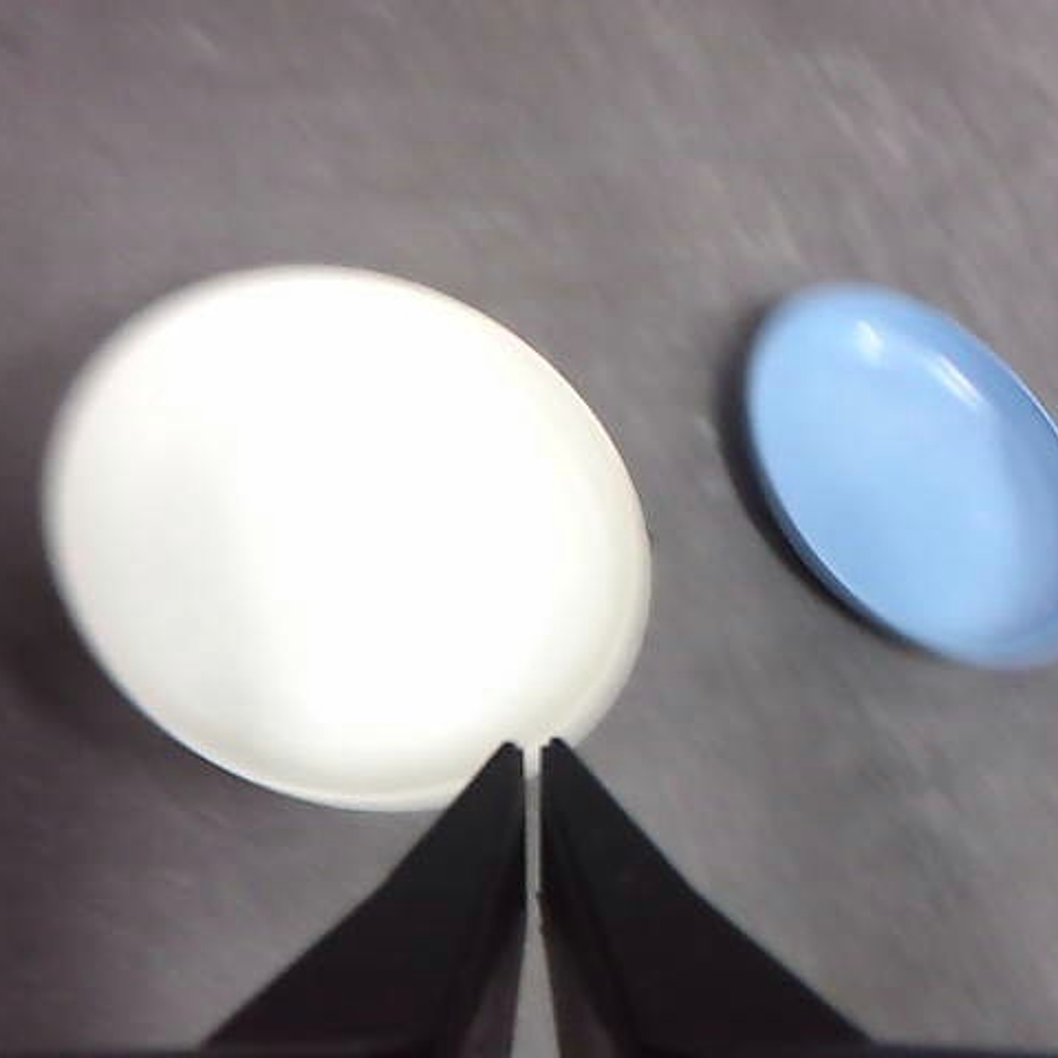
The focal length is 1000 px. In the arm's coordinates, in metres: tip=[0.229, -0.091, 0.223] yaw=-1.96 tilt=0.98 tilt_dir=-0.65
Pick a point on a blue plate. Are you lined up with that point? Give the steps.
Blue plate: pixel (926, 474)
Spot straight below the gripper: (278, 1007)
Offset right in the image ≈ 0.283 m
Offset up in the image ≈ 0.251 m
Image right, in the arm's axes = (cos(yaw), sin(yaw)) = (cos(-1.96), sin(-1.96)) = (-0.379, -0.925)
Image up, in the arm's axes = (-sin(yaw), cos(yaw)) = (0.925, -0.379)
Move = offset right × image right + offset up × image up = 0.283 × (-0.379, -0.925) + 0.251 × (0.925, -0.379) = (0.125, -0.357) m
Target = tip + move = (0.229, -0.091) + (0.125, -0.357) = (0.354, -0.448) m
Length of the move = √(0.125² + (-0.357)²) = 0.378 m
Lined up (within 0.02 m)? 0.378 ≥ 0.02, so no
